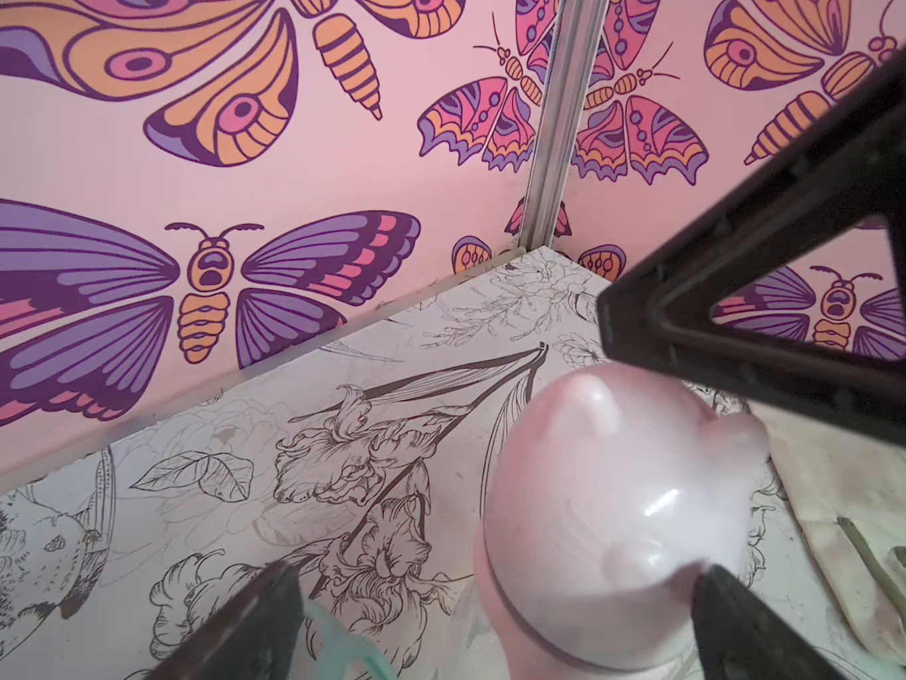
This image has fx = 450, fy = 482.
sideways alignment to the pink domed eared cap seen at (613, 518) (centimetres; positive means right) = 2.5
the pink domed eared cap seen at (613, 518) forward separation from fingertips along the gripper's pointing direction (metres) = 0.007
